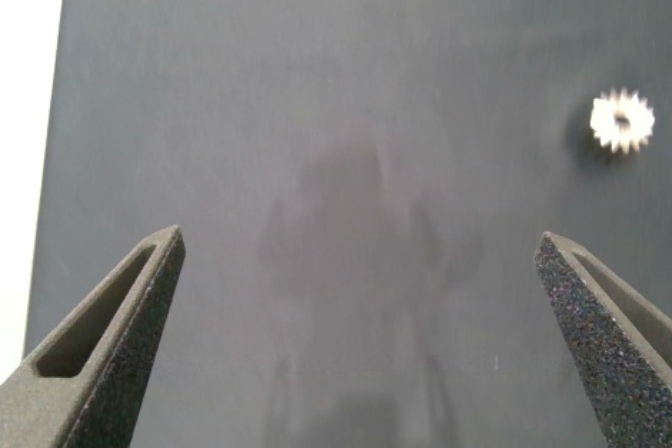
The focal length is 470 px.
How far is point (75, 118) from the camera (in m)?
0.395
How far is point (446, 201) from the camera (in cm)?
35.0
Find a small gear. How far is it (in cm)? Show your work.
Location: (622, 122)
Edge pixels: (591, 115), (651, 127)
Span in the image = sqrt((651 - 591)^2 + (127 - 115)^2) = 61 px
Actual span: about 4.3 cm
Depth = focal length * actual span / span in the image = 470 * 4.3 / 61 = 33.1 cm
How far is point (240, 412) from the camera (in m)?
0.327
